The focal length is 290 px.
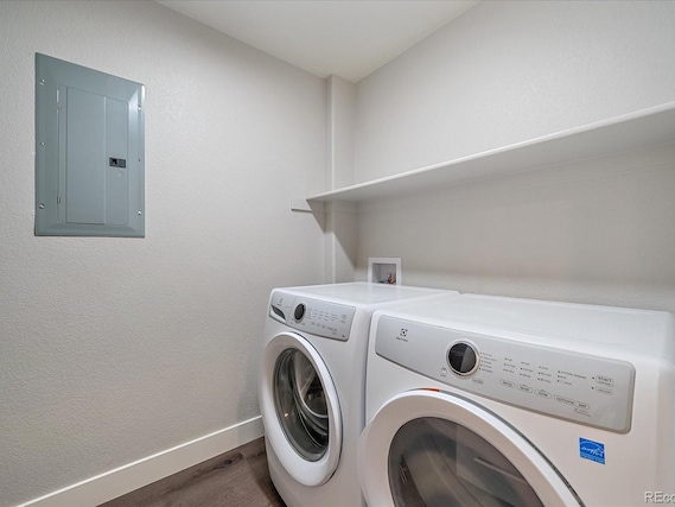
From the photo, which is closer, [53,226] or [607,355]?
[607,355]

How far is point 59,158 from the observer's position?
1180mm

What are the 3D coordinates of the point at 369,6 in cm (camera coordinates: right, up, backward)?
(16, 119, -141)

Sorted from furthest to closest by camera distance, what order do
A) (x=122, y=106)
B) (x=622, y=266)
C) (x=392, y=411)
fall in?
1. (x=122, y=106)
2. (x=622, y=266)
3. (x=392, y=411)

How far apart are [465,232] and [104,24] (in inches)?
73.8

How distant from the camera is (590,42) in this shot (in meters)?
1.08

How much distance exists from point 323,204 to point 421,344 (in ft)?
4.75

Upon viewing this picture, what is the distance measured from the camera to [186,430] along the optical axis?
58.0 inches

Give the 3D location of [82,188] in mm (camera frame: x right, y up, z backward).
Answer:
(-1050, 269, -1221)

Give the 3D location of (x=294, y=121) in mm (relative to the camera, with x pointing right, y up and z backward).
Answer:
(-274, 846, -1883)

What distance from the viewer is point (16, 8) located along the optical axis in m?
1.11

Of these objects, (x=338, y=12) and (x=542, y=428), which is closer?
(x=542, y=428)

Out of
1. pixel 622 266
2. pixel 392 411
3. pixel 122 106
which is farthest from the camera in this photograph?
pixel 122 106

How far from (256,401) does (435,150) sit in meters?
1.74

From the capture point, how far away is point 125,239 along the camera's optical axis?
4.35ft

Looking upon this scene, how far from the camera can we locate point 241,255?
1655 mm

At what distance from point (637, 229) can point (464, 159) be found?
2.03 ft

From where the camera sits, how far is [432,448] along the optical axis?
761mm

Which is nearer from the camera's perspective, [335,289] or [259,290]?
[335,289]

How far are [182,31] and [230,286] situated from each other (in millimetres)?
1313

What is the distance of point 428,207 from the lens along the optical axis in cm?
161

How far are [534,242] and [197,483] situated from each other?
184cm

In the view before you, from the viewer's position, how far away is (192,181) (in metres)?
1.50
